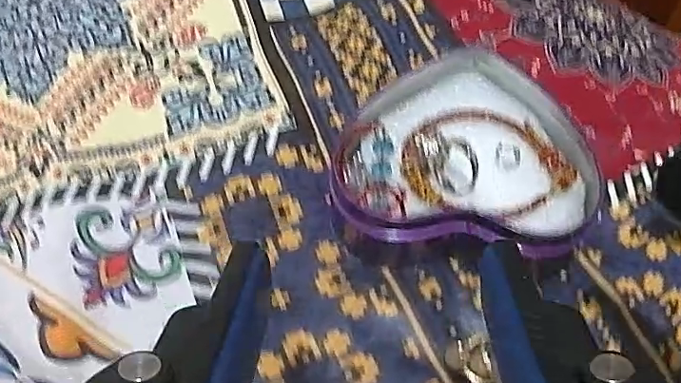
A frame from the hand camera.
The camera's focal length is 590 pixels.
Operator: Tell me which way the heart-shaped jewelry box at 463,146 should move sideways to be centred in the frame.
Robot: left
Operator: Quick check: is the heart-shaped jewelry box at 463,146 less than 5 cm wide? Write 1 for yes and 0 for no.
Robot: 0
